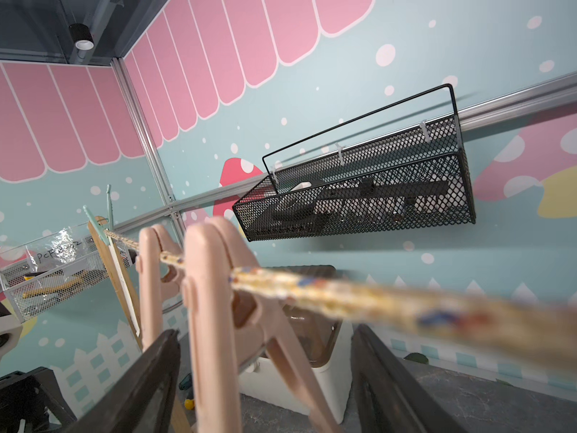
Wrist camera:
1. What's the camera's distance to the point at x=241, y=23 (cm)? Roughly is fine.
~54 cm.
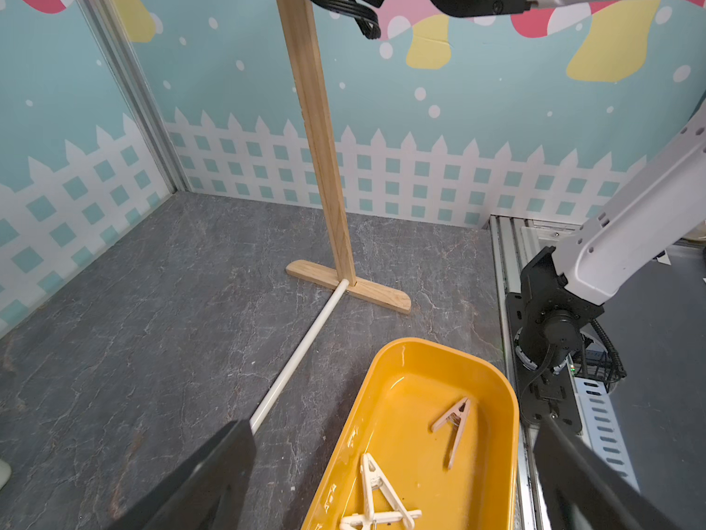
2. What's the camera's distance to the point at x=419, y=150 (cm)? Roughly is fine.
~59 cm.
